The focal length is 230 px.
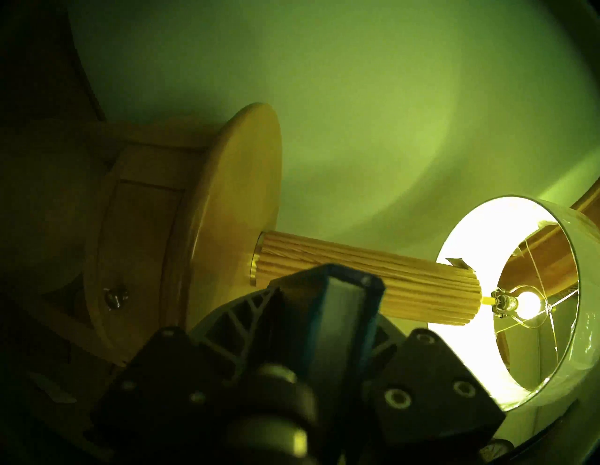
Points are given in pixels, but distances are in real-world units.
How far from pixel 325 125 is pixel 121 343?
573 mm

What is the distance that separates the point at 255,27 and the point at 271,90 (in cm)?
13.7

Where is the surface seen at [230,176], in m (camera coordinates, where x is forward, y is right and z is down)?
(0.214, -0.065, -0.052)

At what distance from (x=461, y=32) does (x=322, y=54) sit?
267mm

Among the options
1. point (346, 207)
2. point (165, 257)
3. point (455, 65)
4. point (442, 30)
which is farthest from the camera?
point (346, 207)

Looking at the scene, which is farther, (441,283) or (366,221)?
(366,221)

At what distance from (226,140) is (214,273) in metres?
0.127

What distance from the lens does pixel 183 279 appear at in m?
0.171

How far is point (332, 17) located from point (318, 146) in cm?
30.1

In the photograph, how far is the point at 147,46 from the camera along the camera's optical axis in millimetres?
428

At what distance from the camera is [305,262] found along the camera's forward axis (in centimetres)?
38.7

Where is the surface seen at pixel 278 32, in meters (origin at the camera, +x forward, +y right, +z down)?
(0.392, -0.039, -0.387)

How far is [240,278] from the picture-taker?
1.116ft

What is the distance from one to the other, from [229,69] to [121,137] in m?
0.357

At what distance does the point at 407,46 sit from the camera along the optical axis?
0.365 m

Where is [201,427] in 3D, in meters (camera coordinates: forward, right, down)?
(0.045, -0.023, 0.046)

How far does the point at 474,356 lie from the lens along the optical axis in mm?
529

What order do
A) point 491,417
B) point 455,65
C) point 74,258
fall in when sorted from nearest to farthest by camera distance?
point 491,417, point 455,65, point 74,258

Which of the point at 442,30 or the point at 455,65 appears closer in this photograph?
the point at 442,30

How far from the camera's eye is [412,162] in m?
0.591

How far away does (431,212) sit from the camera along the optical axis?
0.737 metres

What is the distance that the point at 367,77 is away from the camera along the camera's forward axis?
43.7 centimetres

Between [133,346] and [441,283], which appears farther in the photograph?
[441,283]
